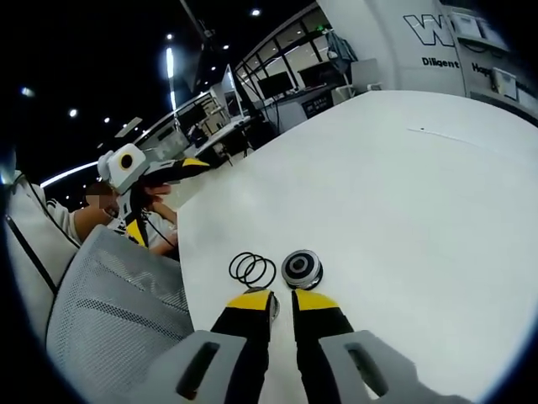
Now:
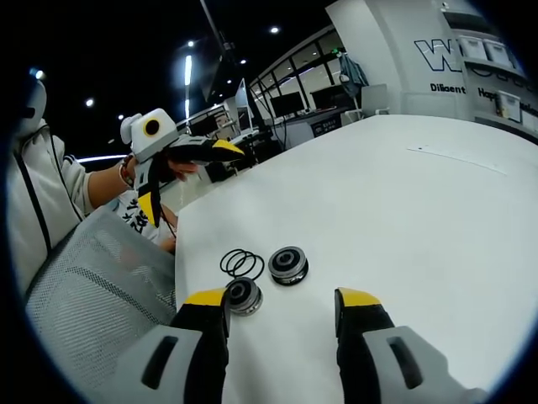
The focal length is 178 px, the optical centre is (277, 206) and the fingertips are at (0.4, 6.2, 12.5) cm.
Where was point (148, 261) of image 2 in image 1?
[153, 274]
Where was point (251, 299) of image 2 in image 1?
[271, 306]
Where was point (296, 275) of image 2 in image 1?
[312, 281]
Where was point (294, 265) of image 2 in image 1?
[309, 272]
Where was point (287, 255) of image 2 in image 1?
[301, 260]
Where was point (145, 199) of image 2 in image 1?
[133, 226]
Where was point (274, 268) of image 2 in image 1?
[288, 276]
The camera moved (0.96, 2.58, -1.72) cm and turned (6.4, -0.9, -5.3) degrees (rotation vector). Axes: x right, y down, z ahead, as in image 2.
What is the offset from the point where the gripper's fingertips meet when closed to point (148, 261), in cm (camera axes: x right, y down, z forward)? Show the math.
Match in image 1: (153, 274)
Lens distortion: noticeable, but triangulation still works here
Without the rotation = (153, 274) rotated by (-6.4, 0.9, 5.3) degrees = (145, 285)
Shift in y = 285 - 261 = 24 px
Pixels from centre = 285 - 206 = 79 px
Depth = (focal length * move down - pixels from centre * move ahead) / shift = (178 * 2.58 - 79 * (-1.72)) / 24 = (459.24 - (-135.88)) / 24 = 595.12 / 24 = 24.8 cm
Right of the camera: about -23.2 cm
Down from the camera: about 9.8 cm
From the fingertips = (right, down, depth) - fingertips = (-23.2, 9.8, 24.8) - (0.4, 6.2, 12.5) = (-23.6, 3.6, 12.3) cm
If I closed now, would that point be between the fingertips? no
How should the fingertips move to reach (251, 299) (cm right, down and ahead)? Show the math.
Match in image 1: (271, 306)
Lens distortion: too large to triangulate
Depth by eye: about 15.7 cm
Right of the camera: about -2.5 cm
Down from the camera: about 9.0 cm
From the fingertips = (right, down, depth) - fingertips = (-2.5, 9.0, 15.7) - (0.4, 6.2, 12.5) = (-2.9, 2.8, 3.2) cm
If I closed now, would that point be between the fingertips? no
